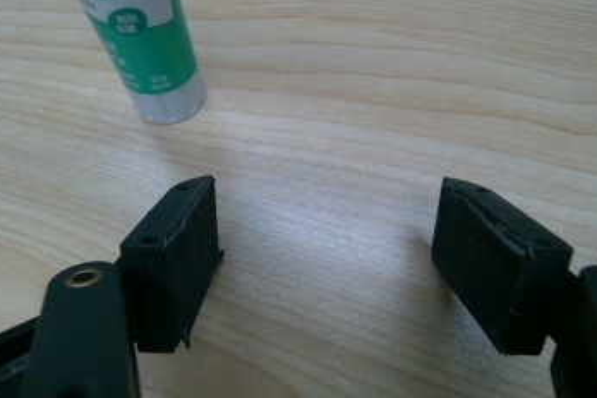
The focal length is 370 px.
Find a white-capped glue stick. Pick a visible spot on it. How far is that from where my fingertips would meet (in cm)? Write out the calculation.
Where the fingertips would meet: at (325, 213), depth: about 11.2 cm
White-capped glue stick: at (136, 16), depth: about 9.3 cm
Ahead = object depth - fingertip depth = 9.3 - 11.2 = -1.9 cm
Right of the fingertips: about -4.9 cm
Down from the fingertips: about -5.1 cm
Total distance = sqrt(ahead^2 + right^2 + down^2) = sqrt((-1.9)^2 + (-4.9)^2 + (-5.1)^2) = 7.3 cm
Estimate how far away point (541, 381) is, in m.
0.089
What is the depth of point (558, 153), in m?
0.123
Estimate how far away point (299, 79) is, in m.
0.138
